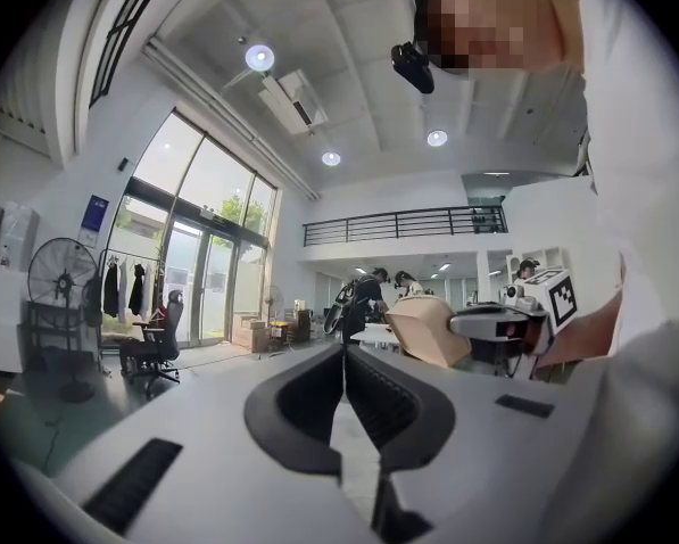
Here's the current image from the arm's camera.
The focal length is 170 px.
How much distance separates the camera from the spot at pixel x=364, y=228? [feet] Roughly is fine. 16 ft
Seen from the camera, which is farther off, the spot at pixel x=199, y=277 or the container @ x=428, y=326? the spot at pixel x=199, y=277
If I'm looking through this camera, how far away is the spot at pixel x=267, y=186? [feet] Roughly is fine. 14 ft
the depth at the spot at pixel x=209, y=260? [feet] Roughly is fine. 10 ft
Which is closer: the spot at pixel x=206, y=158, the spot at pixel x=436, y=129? the spot at pixel x=206, y=158
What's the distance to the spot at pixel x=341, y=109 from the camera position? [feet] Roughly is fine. 11 ft
